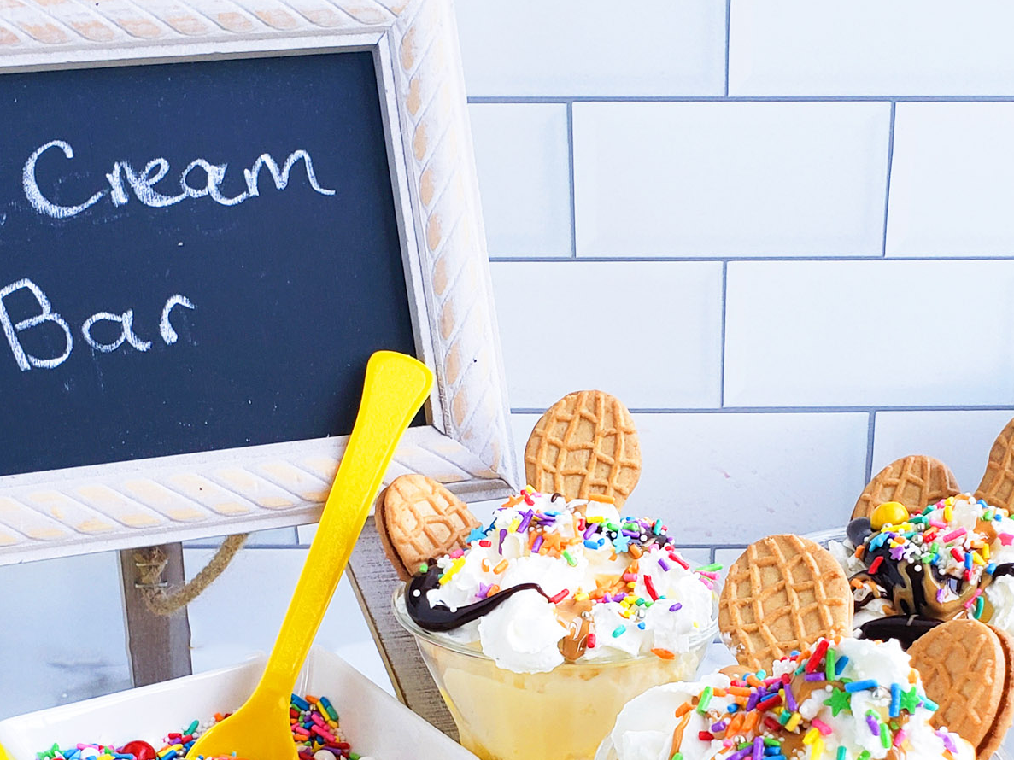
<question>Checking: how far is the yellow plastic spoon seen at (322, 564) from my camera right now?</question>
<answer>Around 67.2 cm</answer>
